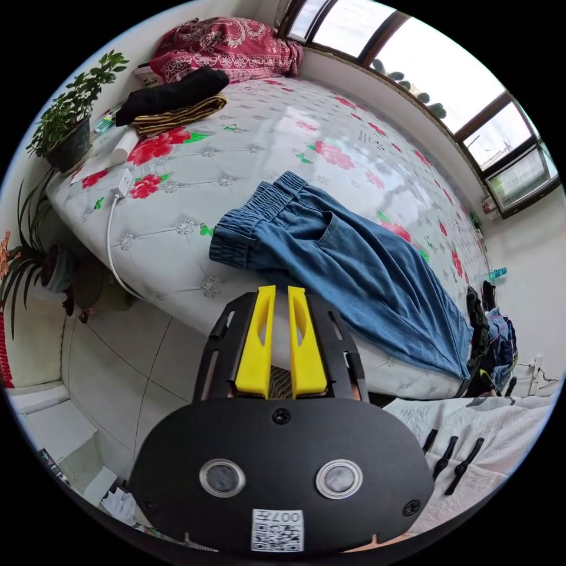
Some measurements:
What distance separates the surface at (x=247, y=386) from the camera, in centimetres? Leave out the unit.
6.0

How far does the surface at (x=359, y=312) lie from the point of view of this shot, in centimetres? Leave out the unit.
24.5

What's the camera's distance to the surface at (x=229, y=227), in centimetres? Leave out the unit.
16.7

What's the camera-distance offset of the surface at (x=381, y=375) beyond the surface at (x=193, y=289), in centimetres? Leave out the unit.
4.8

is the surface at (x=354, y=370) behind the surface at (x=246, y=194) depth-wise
no

